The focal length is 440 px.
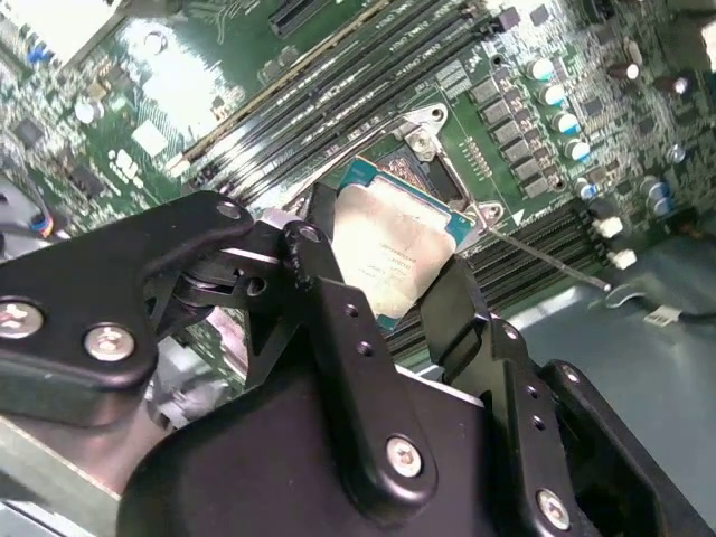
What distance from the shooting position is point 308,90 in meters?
0.193

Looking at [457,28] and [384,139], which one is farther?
[384,139]

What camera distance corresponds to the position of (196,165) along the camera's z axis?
20.7 centimetres

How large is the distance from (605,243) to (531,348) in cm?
6.5

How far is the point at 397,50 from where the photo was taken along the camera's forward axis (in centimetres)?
18.6

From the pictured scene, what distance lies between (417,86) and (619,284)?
0.142m

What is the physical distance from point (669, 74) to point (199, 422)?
22.5cm

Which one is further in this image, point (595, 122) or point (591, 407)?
point (595, 122)

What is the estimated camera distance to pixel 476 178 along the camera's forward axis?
21.3 centimetres

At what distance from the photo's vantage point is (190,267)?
0.328ft

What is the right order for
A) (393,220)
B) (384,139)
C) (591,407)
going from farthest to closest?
(384,139) > (393,220) > (591,407)

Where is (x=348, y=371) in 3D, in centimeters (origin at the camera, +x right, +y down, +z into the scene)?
(-0.1, 1.7, 7.0)

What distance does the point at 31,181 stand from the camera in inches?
8.68

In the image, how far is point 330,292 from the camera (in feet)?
0.289

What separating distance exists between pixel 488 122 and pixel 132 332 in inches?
6.91

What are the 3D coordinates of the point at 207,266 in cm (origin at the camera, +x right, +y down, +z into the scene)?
(-3.4, 0.0, 10.2)

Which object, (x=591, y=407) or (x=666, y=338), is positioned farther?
(x=666, y=338)

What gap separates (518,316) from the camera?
25.0cm

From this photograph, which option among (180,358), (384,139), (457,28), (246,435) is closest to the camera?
(246,435)

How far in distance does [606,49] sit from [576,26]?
0.056 feet

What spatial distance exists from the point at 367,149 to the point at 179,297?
0.132 meters

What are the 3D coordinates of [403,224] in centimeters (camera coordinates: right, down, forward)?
(1.5, -1.3, 14.2)

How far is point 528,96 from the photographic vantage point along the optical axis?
7.65 inches
